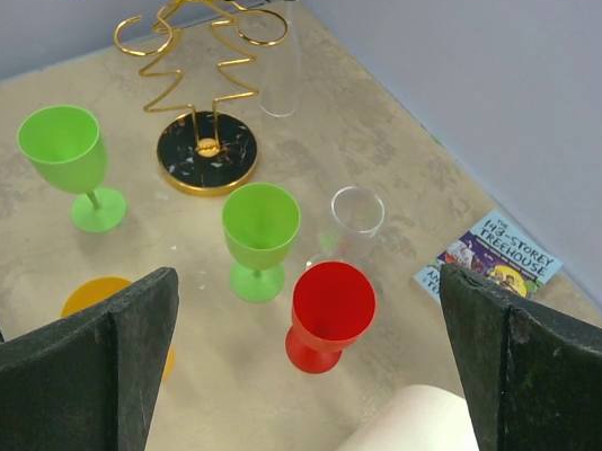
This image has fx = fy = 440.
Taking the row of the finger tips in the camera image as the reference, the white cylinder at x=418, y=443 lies below it.
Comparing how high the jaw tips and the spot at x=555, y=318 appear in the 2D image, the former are higher.
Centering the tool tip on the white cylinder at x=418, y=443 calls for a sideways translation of 8 cm to the right.
